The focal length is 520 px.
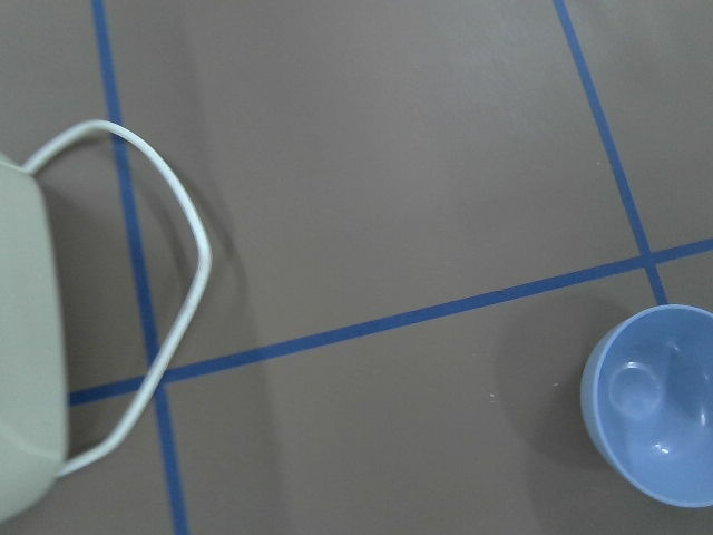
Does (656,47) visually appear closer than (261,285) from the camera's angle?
No

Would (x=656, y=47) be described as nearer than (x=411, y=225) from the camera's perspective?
No

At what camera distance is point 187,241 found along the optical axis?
39.4cm

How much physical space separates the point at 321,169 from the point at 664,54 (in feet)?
1.116

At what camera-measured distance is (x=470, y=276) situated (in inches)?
16.23

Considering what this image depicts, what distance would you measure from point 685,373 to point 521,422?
131 millimetres

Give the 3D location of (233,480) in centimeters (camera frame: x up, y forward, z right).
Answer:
(-15.0, 36.6, -8.7)

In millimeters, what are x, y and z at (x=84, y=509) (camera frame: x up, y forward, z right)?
(-164, 352, -186)

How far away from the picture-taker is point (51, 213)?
38.7 centimetres

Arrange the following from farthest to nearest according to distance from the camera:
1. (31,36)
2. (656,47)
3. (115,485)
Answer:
(656,47) > (31,36) > (115,485)

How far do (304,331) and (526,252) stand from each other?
7.48 inches

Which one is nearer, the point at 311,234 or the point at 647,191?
the point at 311,234

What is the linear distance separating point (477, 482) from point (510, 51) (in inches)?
14.13

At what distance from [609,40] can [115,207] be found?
17.80 inches

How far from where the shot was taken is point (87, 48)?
0.413m

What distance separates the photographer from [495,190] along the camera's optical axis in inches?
16.86

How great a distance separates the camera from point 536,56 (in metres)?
0.457

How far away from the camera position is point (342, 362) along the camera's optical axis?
38.9 cm

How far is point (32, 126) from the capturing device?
396mm

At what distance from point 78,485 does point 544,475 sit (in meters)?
0.335

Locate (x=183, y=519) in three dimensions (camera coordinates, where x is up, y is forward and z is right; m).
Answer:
(-0.174, 0.358, -0.120)

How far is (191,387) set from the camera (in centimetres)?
37.5

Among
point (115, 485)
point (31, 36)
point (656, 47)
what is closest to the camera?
point (115, 485)
